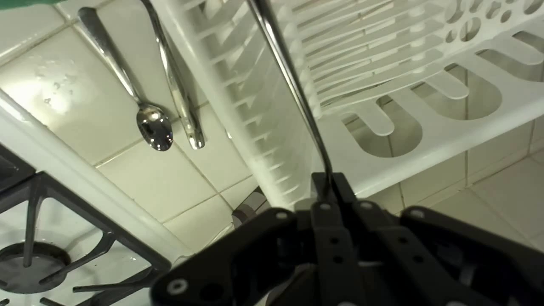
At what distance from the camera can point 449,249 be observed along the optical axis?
0.107 m

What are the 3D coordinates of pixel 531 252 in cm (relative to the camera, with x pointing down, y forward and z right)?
(3.1, 9.8, 8.1)

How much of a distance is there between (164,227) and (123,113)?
0.558 ft

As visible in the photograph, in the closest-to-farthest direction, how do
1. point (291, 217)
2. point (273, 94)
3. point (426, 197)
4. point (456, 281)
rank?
point (456, 281)
point (291, 217)
point (273, 94)
point (426, 197)

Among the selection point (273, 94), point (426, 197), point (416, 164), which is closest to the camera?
point (273, 94)

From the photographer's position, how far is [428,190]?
509 millimetres

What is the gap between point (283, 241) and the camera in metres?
0.116

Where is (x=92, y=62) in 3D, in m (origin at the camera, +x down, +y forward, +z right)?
(-0.078, 0.264, -0.154)

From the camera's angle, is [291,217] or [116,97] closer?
[291,217]

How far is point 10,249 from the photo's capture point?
1.240 feet

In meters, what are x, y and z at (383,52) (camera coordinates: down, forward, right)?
(-0.097, 0.293, 0.102)

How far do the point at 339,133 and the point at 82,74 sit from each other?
241mm

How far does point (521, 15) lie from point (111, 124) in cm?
44.1

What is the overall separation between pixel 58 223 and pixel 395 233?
409mm

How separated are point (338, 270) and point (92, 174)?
32.4 centimetres

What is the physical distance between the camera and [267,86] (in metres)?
0.219

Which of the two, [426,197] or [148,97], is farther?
[426,197]

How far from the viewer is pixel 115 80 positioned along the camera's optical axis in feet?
0.911

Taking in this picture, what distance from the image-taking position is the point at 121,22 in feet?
0.828

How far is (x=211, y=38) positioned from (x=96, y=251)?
1.119 ft

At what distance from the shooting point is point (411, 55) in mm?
298

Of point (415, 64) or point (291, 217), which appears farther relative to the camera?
point (415, 64)

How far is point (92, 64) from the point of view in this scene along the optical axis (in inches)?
10.42
